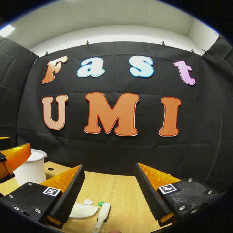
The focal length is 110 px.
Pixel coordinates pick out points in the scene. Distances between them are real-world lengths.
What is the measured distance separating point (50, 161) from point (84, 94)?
28.90 inches

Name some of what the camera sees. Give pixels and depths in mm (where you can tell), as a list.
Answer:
- white scrap [88,202]
- green scrap [101,203]
- white garbage bin [32,168]: 276 mm
- small white broom [102,216]

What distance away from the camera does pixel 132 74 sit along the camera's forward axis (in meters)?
0.697

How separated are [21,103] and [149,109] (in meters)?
1.290

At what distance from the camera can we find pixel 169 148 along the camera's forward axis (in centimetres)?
61.7

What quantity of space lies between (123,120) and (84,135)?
301 millimetres

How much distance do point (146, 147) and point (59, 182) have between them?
0.637m

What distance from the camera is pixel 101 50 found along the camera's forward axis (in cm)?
75.3

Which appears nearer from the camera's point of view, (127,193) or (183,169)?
(127,193)

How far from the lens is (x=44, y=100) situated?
0.739m

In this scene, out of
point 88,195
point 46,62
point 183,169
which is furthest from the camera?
point 46,62

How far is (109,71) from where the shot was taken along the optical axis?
0.717 m

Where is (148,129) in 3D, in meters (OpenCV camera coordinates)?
(0.209, 0.090, 0.648)

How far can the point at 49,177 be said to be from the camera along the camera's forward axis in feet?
1.548

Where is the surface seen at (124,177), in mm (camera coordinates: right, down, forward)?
(76, 506, 638)

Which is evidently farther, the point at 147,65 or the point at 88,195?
the point at 147,65

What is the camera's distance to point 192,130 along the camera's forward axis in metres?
0.603

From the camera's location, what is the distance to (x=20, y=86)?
0.729 metres
